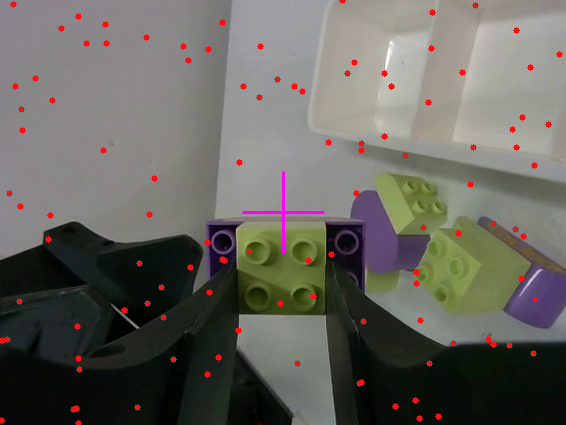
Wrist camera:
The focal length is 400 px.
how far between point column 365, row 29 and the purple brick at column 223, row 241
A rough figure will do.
222 millimetres
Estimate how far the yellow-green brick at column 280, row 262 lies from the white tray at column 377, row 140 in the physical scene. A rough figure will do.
125 millimetres
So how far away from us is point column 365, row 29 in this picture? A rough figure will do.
302 millimetres
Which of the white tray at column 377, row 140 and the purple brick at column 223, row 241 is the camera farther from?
the white tray
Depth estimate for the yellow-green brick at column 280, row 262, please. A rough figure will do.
139 millimetres
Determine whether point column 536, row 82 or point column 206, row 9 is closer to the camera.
point column 536, row 82
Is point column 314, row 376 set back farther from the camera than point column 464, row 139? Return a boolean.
true
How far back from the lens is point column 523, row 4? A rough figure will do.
210 millimetres
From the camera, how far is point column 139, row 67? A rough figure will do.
686 millimetres
